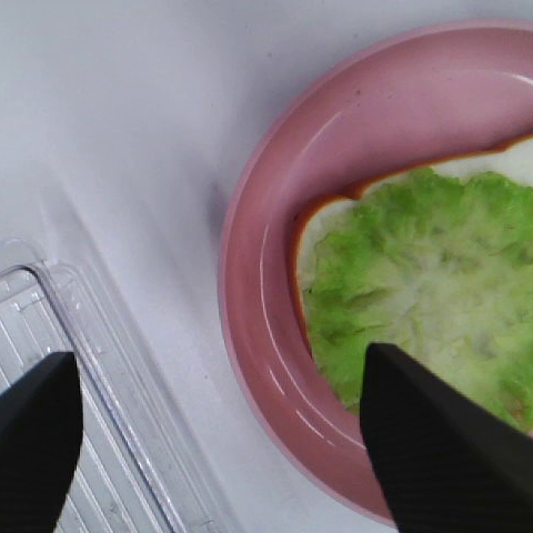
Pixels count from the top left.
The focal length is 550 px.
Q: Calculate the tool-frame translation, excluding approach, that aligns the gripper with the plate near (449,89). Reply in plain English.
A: Move 0.103 m to the right and 0.050 m up.
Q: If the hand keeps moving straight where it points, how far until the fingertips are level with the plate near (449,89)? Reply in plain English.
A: About 0.144 m, forward only.
